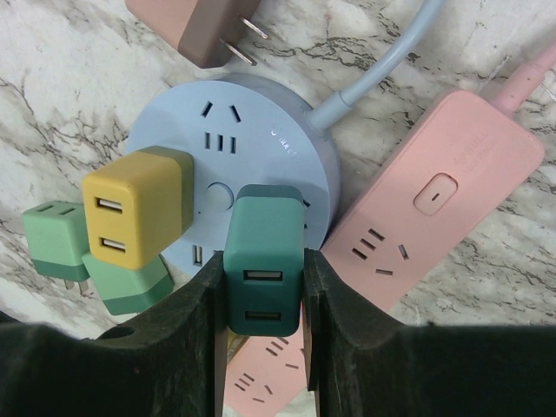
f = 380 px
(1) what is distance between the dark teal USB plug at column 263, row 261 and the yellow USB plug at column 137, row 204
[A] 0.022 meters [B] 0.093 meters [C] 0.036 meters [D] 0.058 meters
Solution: D
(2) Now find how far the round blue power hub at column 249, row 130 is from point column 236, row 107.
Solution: 0.011 meters.
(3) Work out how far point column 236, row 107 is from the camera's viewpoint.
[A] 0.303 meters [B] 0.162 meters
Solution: B
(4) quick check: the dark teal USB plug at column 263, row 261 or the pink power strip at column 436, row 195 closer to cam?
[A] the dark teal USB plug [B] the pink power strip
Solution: A
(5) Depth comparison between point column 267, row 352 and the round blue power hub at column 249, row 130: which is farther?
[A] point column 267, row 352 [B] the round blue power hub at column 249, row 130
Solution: A
